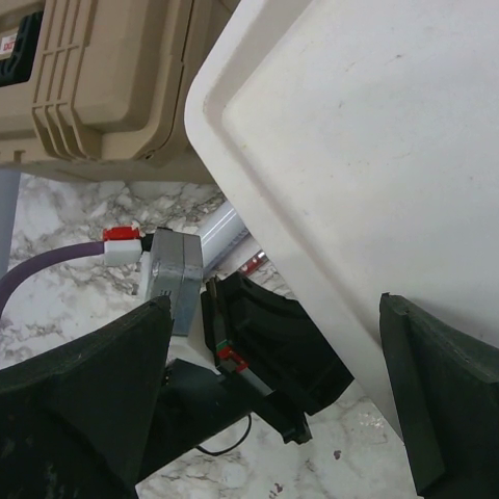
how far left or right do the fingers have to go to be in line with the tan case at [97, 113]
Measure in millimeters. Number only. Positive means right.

-142

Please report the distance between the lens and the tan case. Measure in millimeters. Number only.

307

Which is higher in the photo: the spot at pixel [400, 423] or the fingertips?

the fingertips

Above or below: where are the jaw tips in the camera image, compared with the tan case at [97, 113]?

below

